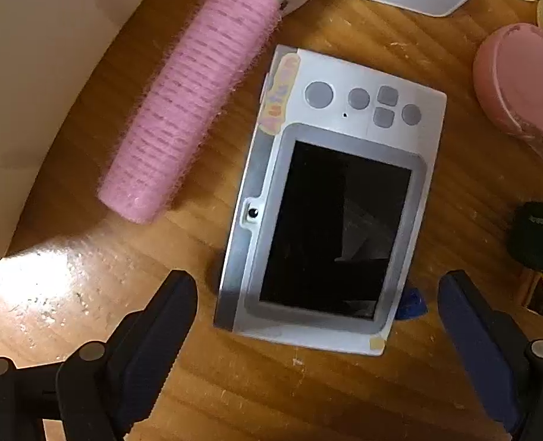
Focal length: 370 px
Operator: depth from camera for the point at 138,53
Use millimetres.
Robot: About 120 mm.
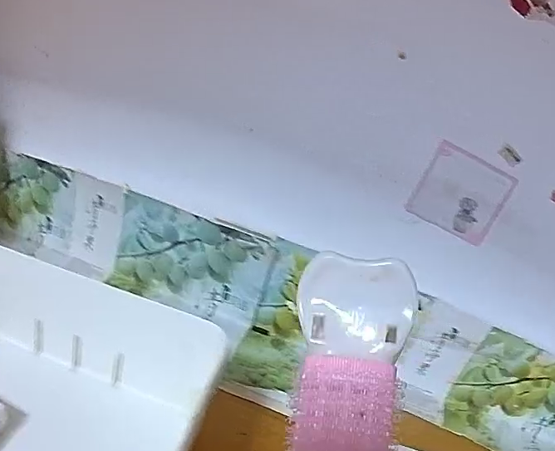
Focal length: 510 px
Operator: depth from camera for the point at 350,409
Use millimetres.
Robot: About 99 mm.
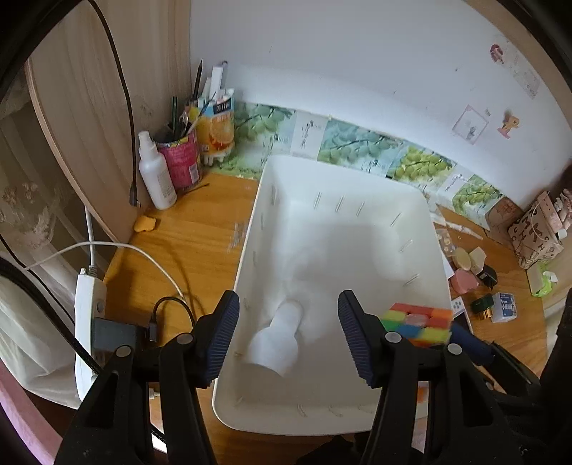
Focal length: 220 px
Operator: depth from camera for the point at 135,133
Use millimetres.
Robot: About 222 mm.
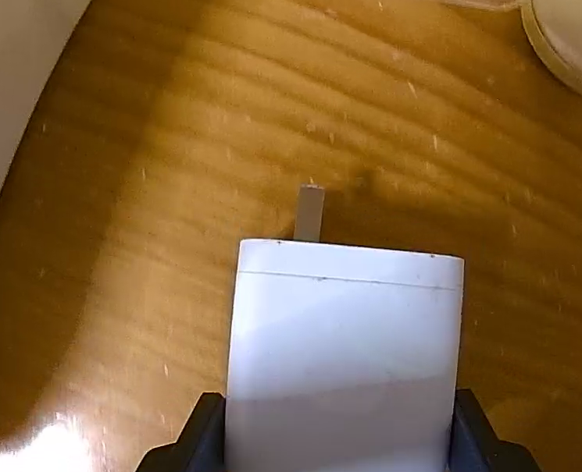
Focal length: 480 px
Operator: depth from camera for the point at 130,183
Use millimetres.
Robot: About 140 mm.
